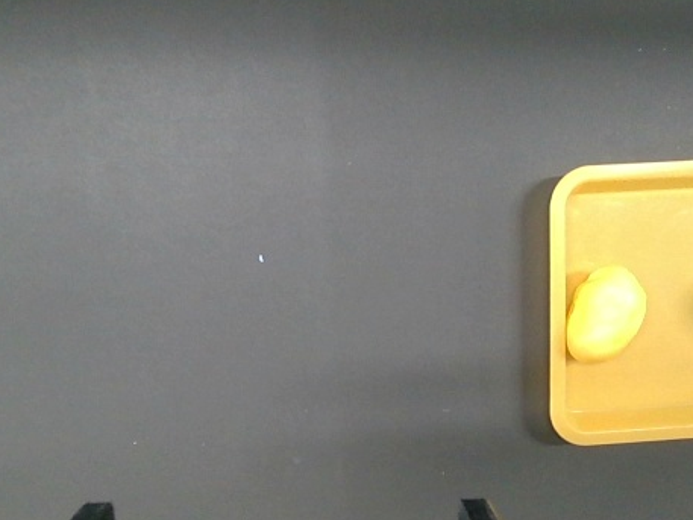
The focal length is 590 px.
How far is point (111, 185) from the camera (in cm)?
54.5
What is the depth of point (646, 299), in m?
0.571
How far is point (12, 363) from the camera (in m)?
0.565
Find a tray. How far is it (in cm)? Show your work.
Position in the image: (680, 223)
Endpoints: (677, 162), (677, 437)
Size in the image = 437 − 162 = 275 px
True size ≈ 26.2 cm
Depth = focal length × true size / size in the image = 590 × 26.2 / 275 = 56.2 cm
